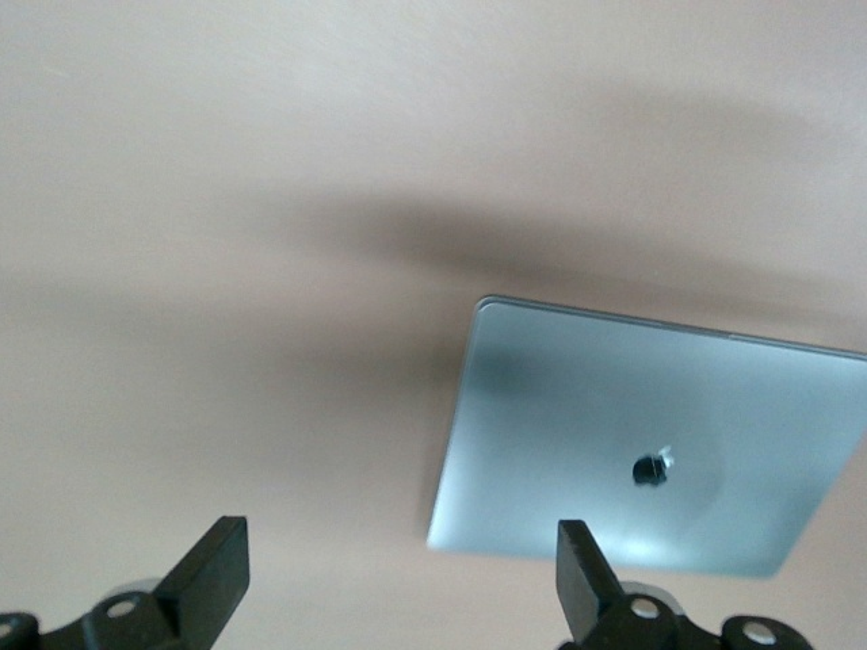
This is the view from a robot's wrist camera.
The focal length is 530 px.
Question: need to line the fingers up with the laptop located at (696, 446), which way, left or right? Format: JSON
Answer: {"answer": "right"}

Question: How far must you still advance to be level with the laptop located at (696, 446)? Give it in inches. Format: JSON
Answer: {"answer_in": 8.4}

